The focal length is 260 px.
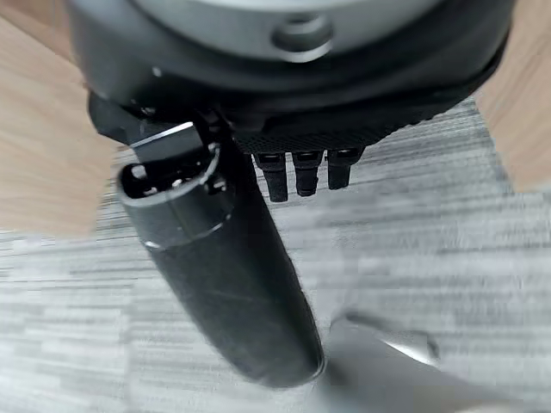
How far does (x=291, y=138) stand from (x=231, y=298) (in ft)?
0.156

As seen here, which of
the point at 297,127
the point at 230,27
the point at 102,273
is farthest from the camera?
the point at 102,273

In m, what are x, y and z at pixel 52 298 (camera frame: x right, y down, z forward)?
(-0.650, 0.249, 0.763)

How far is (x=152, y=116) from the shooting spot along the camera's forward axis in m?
0.057

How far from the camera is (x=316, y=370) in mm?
105

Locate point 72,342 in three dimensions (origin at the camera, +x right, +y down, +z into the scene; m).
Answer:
(-0.551, 0.349, 0.709)

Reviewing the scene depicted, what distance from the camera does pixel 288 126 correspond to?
0.064 m

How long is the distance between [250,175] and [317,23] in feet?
0.132

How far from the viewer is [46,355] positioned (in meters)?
0.736

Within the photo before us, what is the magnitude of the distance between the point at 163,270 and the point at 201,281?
0.036ft

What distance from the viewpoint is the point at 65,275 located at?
759 millimetres

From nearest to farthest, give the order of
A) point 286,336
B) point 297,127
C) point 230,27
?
point 230,27, point 297,127, point 286,336

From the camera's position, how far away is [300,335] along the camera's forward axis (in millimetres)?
94

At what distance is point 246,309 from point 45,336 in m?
0.994

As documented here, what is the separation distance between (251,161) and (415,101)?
44 mm

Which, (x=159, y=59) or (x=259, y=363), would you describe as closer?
(x=159, y=59)

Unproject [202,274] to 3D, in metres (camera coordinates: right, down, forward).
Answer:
(-0.019, 0.016, 0.069)

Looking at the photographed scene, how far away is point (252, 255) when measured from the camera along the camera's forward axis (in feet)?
0.241

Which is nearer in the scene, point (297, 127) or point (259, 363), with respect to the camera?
point (297, 127)

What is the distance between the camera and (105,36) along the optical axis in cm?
4.1

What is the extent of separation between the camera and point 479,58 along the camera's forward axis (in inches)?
2.12

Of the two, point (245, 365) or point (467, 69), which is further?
point (245, 365)

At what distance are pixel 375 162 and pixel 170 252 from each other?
536 mm
